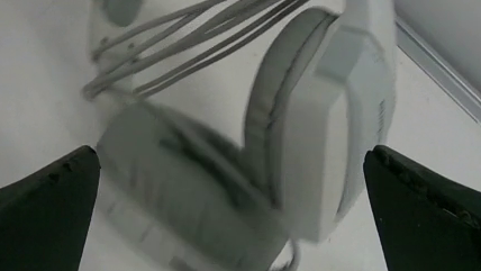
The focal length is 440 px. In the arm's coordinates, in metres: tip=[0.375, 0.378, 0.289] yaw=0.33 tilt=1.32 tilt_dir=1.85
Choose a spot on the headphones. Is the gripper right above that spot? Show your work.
Headphones: at (321, 106)
Where the gripper would land: (167, 255)
Offset right in the image: about 0.040 m
Offset up in the image: about 0.027 m
Image right, in the arm's axes = (cos(yaw), sin(yaw)) = (cos(0.33), sin(0.33)) = (0.946, 0.324)
Image up, in the arm's axes = (-sin(yaw), cos(yaw)) = (-0.324, 0.946)
Move = offset right * image right + offset up * image up = 0.040 * (0.946, 0.324) + 0.027 * (-0.324, 0.946) = (0.029, 0.039) m
Goal = tip + move = (0.375, 0.378) + (0.029, 0.039) = (0.404, 0.417) m
Distance to move = sqrt(0.029^2 + 0.039^2) = 0.049 m
Lined up (within 0.02 m)? 0.049 >= 0.02, so no
